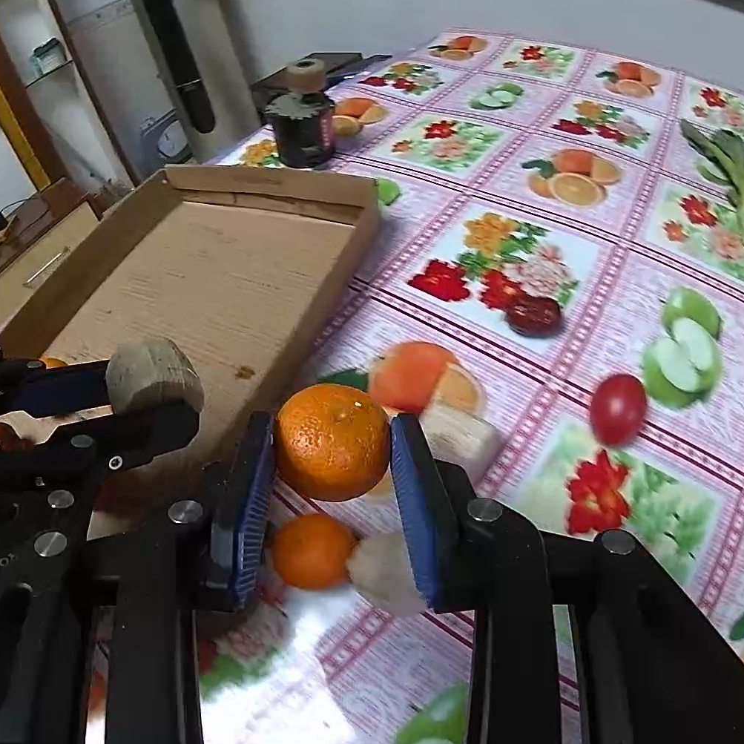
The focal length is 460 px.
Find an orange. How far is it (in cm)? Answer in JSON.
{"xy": [332, 434], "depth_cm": 11.3}
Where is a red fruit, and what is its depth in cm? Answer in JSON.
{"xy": [621, 400], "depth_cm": 16.5}
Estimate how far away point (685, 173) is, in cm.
29.1
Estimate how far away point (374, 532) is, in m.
0.179
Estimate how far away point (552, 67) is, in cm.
46.0
